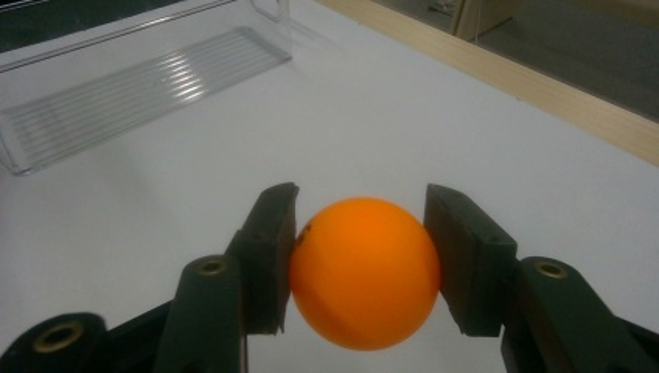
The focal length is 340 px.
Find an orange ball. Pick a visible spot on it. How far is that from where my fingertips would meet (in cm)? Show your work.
Where the fingertips would meet: at (355, 206), depth: about 11.2 cm
Orange ball: at (364, 260), depth: about 7.5 cm
Forward = object depth - fingertip depth = 7.5 - 11.2 = -3.7 cm
Right of the fingertips: about -0.1 cm
Down from the fingertips: about 1.0 cm
Total distance = sqrt(forward^2 + right^2 + down^2) = sqrt((-3.7)^2 + (-0.1)^2 + 1.0^2) = 3.8 cm
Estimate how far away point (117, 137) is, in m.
0.268
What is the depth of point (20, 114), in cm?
28.5
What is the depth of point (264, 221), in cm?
7.9
